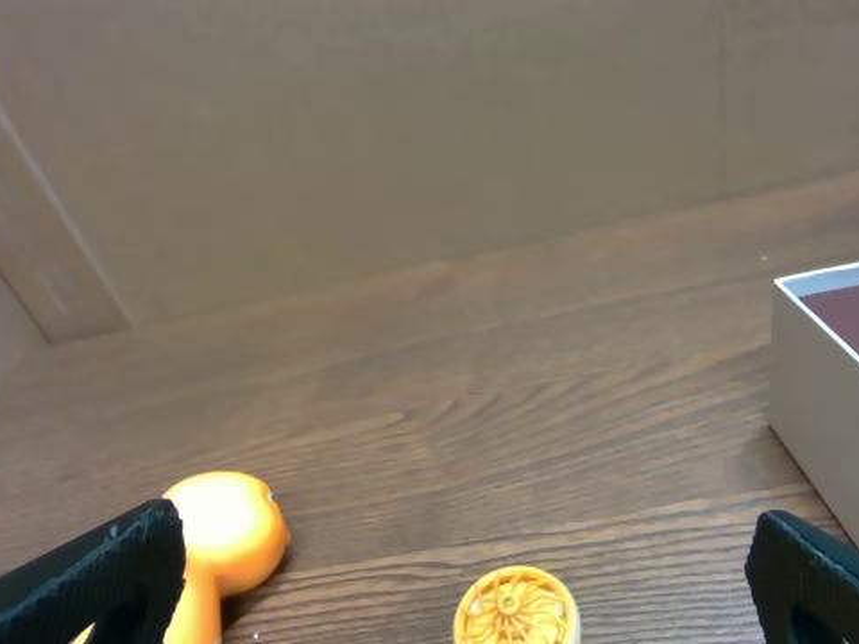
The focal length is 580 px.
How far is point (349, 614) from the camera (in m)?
0.278
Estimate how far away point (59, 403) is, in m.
0.533
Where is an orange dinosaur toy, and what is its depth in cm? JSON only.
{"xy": [219, 535], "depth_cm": 27.6}
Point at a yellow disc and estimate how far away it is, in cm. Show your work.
Position in the image: (516, 612)
Edges: (459, 604), (575, 604)
Size in the image = 575 - 459 = 116 px
Real size: about 4.8 cm
Distance from the camera = focal length * real size / size in the image = 580 * 4.8 / 116 = 24.0 cm
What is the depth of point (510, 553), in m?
0.288
